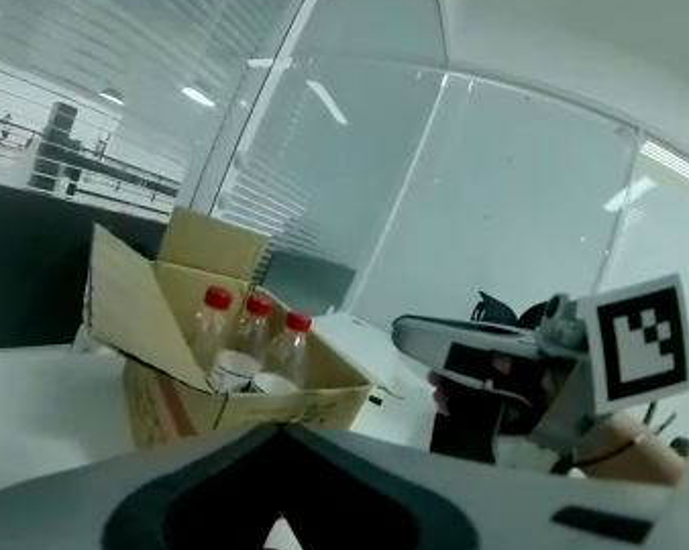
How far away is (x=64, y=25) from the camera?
0.231 metres

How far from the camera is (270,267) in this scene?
2.746 ft

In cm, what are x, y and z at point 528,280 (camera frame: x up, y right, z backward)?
(-2.9, 96.9, -156.0)

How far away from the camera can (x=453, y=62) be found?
164.6 cm

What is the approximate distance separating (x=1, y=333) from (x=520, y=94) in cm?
233.4

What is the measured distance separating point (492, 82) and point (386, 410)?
1899 millimetres

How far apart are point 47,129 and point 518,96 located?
2.131m

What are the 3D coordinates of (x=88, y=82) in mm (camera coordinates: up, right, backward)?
(286, -356, -301)

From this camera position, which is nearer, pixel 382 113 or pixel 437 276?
pixel 382 113

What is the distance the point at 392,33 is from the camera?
97.4cm

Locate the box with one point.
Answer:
[229, 394]

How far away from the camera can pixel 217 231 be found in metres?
0.445

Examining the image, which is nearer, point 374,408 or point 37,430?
point 37,430

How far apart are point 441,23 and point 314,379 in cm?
184.5

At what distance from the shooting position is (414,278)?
1.726 metres

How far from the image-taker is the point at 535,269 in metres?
1.553

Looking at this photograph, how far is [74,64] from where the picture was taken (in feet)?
0.886

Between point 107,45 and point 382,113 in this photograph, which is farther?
point 382,113
